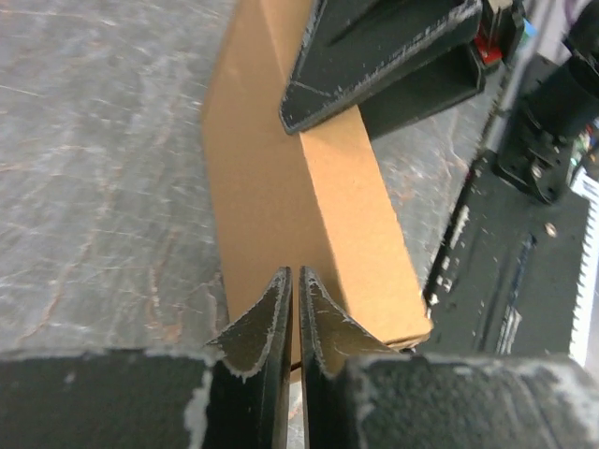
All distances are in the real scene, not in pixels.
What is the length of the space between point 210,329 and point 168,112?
17.2 cm

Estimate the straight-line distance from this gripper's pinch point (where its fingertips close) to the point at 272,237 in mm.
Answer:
45

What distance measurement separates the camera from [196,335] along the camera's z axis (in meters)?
0.248

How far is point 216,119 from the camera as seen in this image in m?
0.266

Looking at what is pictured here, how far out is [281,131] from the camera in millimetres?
179

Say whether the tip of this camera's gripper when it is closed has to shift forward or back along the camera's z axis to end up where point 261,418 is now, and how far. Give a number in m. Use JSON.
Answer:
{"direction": "back", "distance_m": 0.098}

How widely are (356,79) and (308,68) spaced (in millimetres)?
21

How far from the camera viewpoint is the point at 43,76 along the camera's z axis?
11.90 inches

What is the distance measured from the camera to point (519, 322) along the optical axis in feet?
0.997

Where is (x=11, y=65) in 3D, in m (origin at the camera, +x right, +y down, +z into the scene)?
(-0.215, -0.118, 0.299)

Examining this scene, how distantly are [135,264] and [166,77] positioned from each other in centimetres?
16.2

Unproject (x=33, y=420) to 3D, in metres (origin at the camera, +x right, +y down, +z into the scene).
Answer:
(-0.020, 0.015, 0.030)

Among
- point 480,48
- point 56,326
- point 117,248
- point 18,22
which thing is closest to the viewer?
point 480,48

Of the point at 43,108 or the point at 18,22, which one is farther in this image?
the point at 18,22

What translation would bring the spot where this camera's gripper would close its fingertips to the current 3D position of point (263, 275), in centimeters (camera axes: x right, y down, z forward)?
(-1.6, 0.7, 5.4)

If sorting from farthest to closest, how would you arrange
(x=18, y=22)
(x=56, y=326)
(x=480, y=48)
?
(x=18, y=22)
(x=56, y=326)
(x=480, y=48)

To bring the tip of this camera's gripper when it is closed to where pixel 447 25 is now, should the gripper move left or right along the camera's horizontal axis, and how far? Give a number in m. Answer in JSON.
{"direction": "right", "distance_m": 0.048}

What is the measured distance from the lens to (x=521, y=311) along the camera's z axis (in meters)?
0.309

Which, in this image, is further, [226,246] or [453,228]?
[453,228]

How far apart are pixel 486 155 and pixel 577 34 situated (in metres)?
0.117

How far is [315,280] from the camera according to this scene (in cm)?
12.9

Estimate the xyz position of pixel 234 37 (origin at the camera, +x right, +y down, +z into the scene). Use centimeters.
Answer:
(-3.7, -10.6, 22.8)

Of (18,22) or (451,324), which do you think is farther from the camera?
(18,22)

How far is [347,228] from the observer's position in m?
0.151

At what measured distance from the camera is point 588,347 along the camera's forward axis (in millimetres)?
309

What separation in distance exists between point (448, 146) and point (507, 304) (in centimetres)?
14.9

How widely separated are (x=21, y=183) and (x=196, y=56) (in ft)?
0.564
